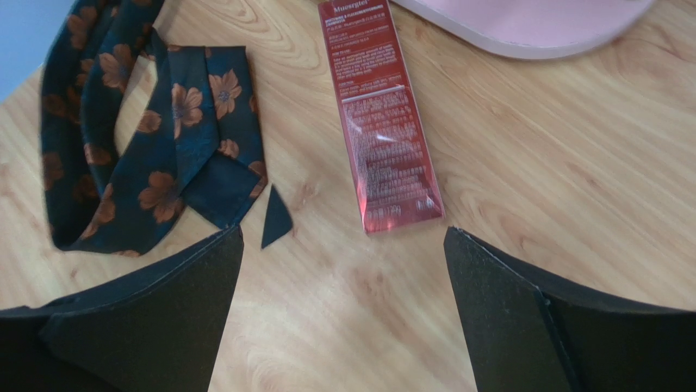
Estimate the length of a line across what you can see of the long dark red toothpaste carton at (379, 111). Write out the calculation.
Actual span ≈ 5.5 cm
Opposite edges: (340, 119), (415, 104)
Apparent span = √((415 - 340)² + (119 - 104)²) = 76 px
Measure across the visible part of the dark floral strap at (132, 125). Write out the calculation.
Actual span ≈ 19.1 cm
Opposite edges: (41, 132), (257, 116)
Apparent span = √((257 - 41)² + (132 - 116)²) = 217 px
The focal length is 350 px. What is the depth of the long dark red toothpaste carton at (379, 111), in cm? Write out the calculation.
Distance from the camera = focal length · actual span / apparent span = 350 · 5.5 / 76 = 25.3 cm
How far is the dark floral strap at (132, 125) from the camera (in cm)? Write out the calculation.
Distance from the camera = focal length · actual span / apparent span = 350 · 19.1 / 217 = 30.8 cm
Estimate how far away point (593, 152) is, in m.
0.263
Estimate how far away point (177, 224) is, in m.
0.308
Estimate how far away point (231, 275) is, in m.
0.136
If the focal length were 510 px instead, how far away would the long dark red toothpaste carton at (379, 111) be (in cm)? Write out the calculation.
Distance from the camera = focal length · actual span / apparent span = 510 · 5.5 / 76 = 36.9 cm
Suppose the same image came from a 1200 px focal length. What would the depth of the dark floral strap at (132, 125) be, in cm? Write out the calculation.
Distance from the camera = focal length · actual span / apparent span = 1200 · 19.1 / 217 = 105.6 cm
